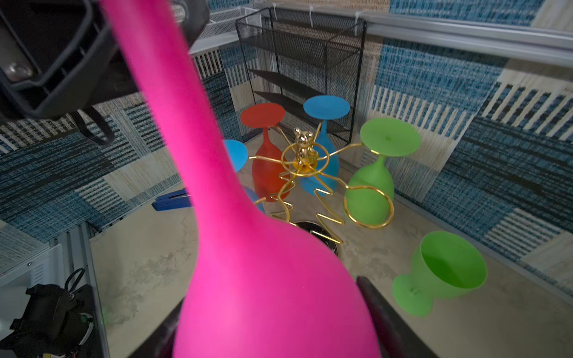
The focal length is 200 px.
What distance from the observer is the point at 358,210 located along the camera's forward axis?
1.138 ft

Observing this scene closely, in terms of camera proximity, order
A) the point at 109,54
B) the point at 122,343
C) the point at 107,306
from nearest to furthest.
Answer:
the point at 109,54 → the point at 122,343 → the point at 107,306

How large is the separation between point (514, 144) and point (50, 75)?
0.597 metres

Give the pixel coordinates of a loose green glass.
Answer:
(446,272)

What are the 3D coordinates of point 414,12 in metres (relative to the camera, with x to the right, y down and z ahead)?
(0.245, -0.287, 0.376)

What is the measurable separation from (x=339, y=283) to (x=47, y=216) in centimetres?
83.0

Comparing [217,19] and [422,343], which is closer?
[422,343]

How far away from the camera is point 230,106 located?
0.764 m

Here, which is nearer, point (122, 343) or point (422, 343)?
point (422, 343)

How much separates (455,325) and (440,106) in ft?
1.324

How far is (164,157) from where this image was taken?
68.8 centimetres

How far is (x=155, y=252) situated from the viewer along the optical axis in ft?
1.740

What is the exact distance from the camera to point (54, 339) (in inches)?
13.62

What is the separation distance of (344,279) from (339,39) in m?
0.528

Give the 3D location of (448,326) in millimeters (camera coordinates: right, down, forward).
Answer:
(309, 263, 377)

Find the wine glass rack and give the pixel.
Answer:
(305,155)

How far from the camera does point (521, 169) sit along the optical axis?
37.7 centimetres

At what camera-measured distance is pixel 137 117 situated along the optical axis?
1.918ft

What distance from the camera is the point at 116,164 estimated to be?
0.606 meters
